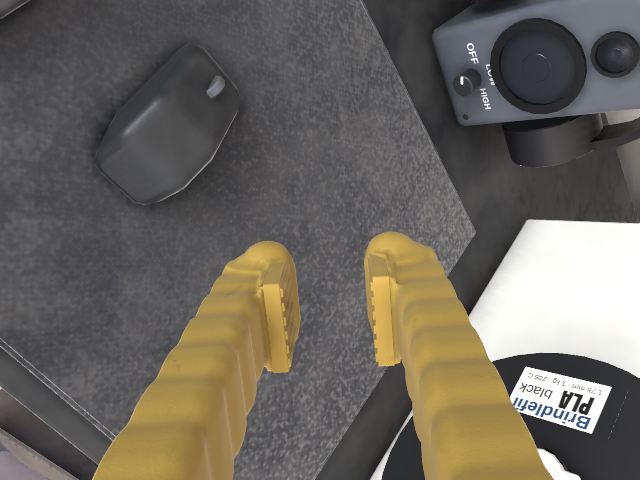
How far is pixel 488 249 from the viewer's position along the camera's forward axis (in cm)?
62.4

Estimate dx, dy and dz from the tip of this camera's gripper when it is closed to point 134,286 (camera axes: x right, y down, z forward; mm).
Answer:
(-118, 8, 129)

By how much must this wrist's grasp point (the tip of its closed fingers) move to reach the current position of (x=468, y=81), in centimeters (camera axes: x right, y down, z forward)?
(12.3, -15.7, 27.9)

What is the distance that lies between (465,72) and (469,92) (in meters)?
0.018

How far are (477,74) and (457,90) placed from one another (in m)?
0.021

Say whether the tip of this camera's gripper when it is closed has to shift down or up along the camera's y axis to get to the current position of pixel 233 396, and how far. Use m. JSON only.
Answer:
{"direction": "down", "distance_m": 0.019}

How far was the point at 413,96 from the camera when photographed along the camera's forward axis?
0.529 meters

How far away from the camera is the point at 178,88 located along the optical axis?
33.8cm

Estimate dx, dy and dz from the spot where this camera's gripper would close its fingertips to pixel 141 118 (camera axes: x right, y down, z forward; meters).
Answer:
(-0.103, -0.087, 0.094)

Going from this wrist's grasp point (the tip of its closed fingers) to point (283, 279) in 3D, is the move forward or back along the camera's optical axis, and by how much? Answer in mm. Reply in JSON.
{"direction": "back", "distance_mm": 27}

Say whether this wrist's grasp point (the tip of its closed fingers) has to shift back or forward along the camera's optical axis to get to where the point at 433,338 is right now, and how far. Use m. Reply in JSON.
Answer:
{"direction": "back", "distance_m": 0.084}

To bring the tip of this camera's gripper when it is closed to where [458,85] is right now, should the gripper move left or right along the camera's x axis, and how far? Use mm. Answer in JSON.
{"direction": "right", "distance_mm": 117}

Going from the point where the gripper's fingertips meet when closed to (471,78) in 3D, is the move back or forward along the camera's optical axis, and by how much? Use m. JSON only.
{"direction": "forward", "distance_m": 0.280}

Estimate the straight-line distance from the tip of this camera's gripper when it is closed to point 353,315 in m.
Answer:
0.262

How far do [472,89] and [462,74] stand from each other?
16mm

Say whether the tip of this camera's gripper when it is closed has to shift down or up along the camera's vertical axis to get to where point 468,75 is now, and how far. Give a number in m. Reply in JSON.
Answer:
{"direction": "up", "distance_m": 0.163}

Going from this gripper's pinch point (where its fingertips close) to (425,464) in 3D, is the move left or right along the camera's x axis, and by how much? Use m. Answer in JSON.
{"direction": "right", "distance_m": 0.019}

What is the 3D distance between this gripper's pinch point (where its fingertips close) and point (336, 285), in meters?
0.243

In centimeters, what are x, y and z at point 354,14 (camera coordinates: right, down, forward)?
(2.7, -17.9, 47.0)

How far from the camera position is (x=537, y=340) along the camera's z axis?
52.5 cm
